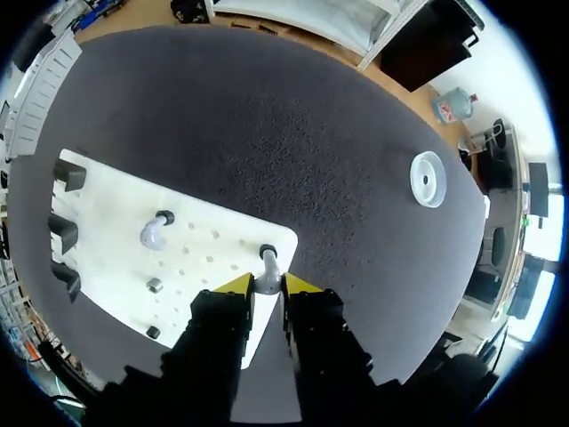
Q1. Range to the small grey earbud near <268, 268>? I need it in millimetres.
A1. 114 mm

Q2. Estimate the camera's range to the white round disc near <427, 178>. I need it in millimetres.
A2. 157 mm

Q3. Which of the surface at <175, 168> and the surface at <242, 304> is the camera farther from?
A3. The surface at <175, 168>

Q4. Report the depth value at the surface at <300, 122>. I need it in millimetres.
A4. 142 mm

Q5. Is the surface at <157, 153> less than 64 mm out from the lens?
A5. No

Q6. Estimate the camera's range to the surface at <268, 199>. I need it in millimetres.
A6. 143 mm

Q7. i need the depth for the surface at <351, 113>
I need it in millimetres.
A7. 147 mm

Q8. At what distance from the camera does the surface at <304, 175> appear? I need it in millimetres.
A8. 145 mm

